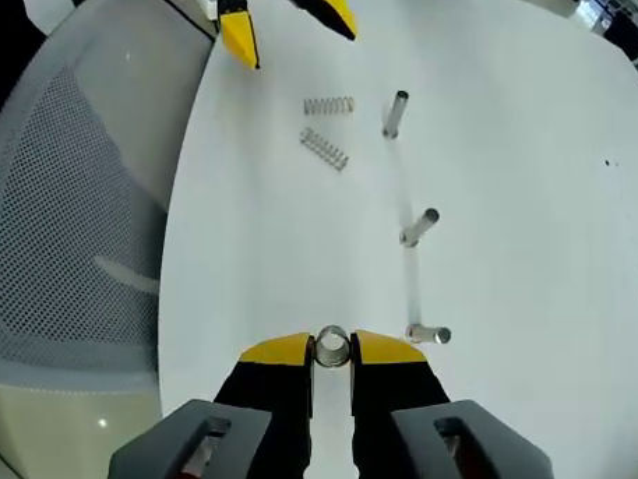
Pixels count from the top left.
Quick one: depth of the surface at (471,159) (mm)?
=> 271
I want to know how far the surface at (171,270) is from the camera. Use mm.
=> 237
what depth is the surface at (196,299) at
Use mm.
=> 231
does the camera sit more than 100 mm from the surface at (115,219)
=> yep
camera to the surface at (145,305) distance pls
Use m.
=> 0.248
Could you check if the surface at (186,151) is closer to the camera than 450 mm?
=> yep
